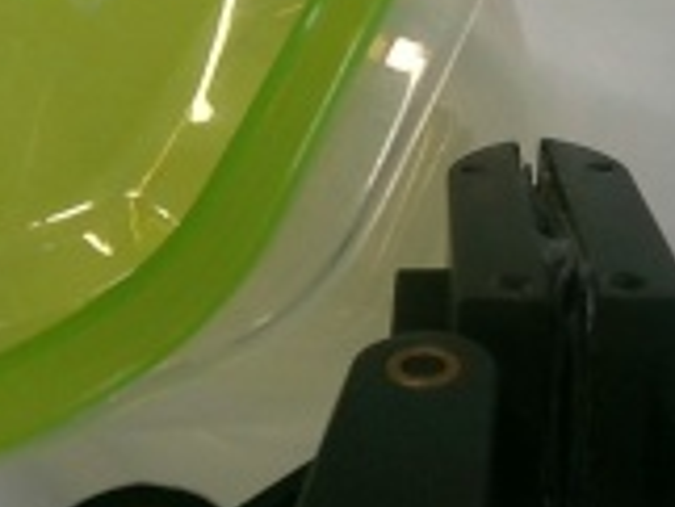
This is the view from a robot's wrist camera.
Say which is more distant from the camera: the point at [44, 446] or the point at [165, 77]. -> The point at [165, 77].
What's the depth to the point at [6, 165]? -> 18.1 centimeters.
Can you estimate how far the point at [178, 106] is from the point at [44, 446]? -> 6.1 centimeters.
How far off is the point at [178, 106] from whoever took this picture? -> 16.8 centimeters.
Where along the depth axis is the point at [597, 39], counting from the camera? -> 13.4 centimeters.
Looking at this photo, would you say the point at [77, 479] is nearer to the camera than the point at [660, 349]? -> No.
